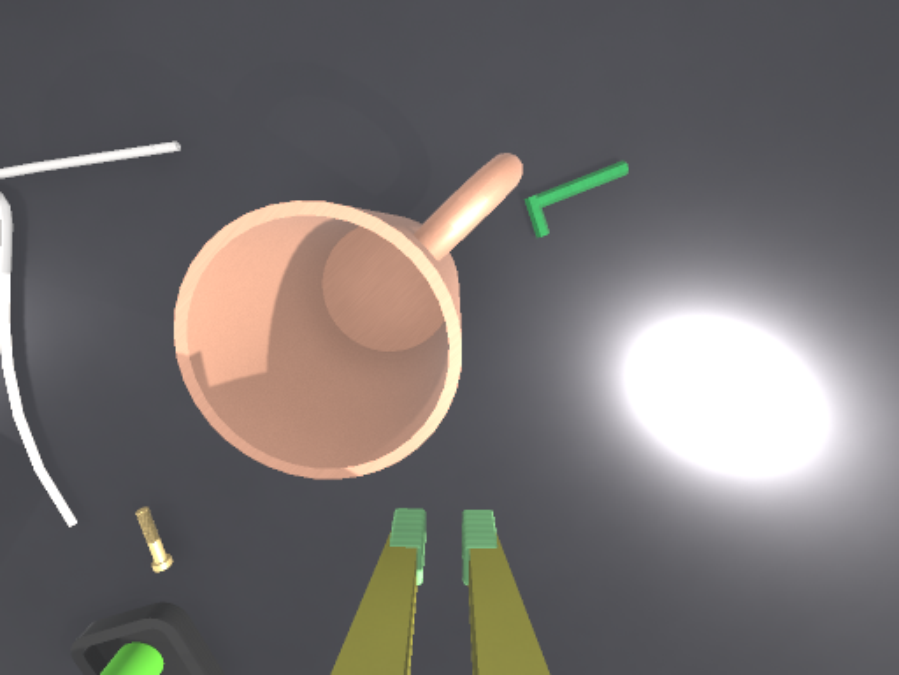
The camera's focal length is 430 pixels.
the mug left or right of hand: left
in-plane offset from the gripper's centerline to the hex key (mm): right 55; up 104
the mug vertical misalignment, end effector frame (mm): up 43
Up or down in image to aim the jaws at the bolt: down
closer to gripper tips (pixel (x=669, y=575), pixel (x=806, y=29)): pixel (x=669, y=575)
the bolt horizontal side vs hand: left
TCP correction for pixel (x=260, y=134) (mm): left 81; up 128
